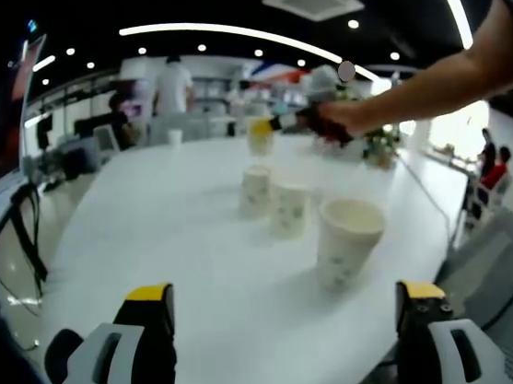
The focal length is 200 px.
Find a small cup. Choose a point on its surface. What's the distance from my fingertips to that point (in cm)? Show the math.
Where the fingertips would meet: at (274, 277), depth ≈ 12.4 cm
Small cup: at (289, 207), depth ≈ 30.7 cm
Forward = object depth - fingertip depth = 30.7 - 12.4 = 18.3 cm
Right of the fingertips ≈ 2.0 cm
Down from the fingertips ≈ -4.1 cm
Distance = sqrt(forward^2 + right^2 + down^2) = sqrt(18.3^2 + 2.0^2 + (-4.1)^2) = 18.9 cm
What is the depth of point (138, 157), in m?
0.727
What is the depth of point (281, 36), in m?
3.096
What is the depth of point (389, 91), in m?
0.274
